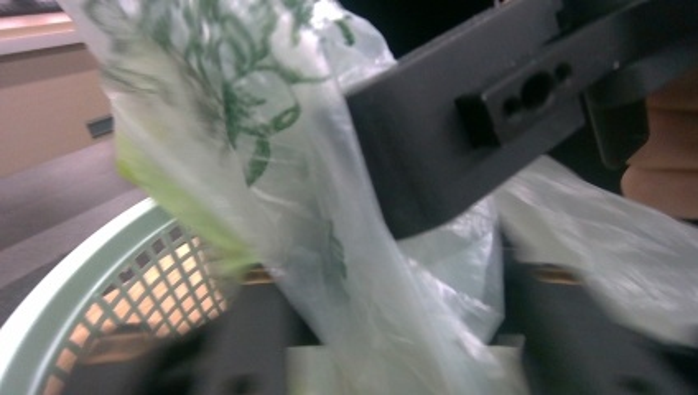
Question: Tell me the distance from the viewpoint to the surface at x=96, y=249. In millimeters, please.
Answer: Close to 185 mm.

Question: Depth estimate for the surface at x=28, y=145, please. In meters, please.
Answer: Looks like 1.165 m.

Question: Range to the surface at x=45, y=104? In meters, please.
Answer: That's 1.163 m.

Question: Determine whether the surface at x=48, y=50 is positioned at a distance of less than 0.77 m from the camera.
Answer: no

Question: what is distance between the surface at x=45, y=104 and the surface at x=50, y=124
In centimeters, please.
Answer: Around 6.6 cm, point to point.

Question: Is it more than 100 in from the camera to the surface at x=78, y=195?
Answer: no

